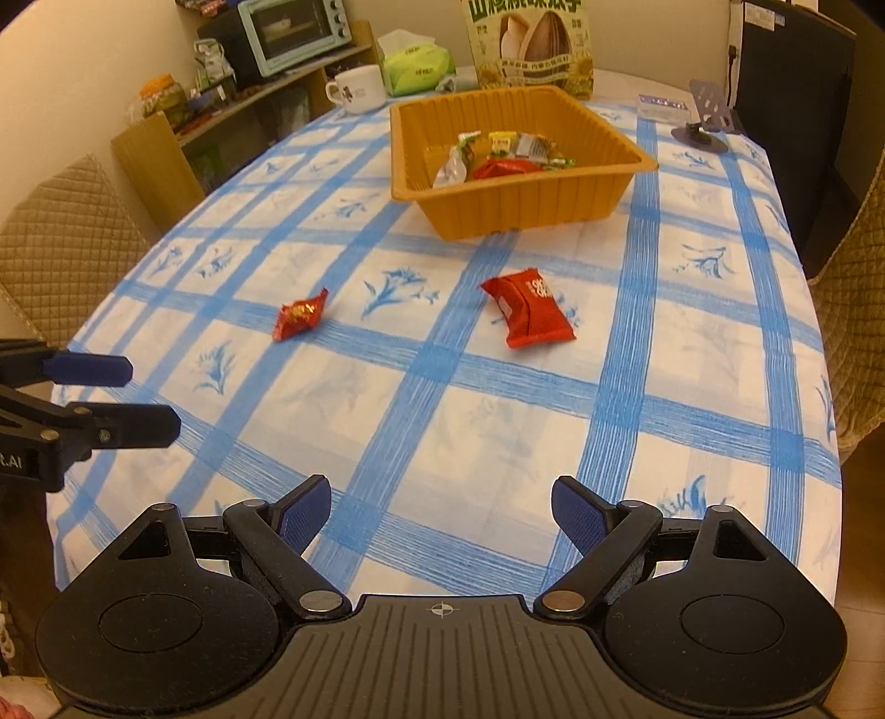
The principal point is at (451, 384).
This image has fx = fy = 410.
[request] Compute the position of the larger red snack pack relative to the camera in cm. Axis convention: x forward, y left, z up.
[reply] (25.2, -5.3, 4.2)
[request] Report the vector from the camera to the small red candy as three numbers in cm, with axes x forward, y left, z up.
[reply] (29.3, 10.7, 4.7)
